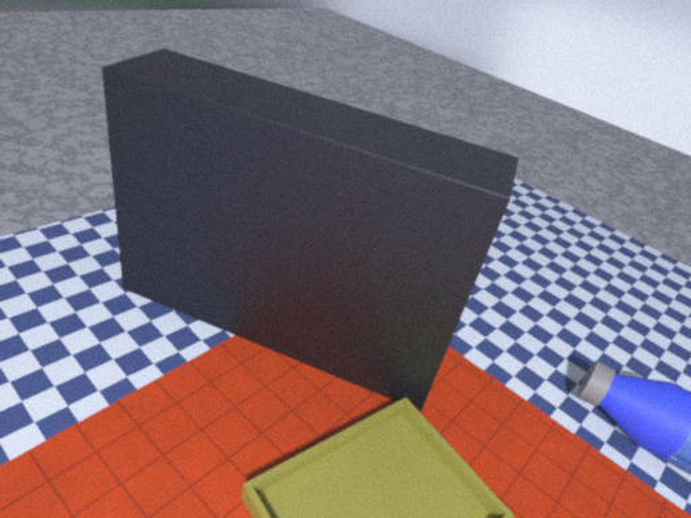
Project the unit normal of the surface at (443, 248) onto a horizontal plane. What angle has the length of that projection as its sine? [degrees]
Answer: 90°
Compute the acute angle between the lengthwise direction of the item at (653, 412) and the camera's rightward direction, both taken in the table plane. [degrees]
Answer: 32°
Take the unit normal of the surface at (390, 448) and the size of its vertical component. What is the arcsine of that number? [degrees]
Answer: 90°
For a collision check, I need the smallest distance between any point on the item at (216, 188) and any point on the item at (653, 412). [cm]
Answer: 10 cm
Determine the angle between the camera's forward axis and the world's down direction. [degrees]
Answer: 54°
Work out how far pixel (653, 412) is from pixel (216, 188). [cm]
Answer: 32 cm
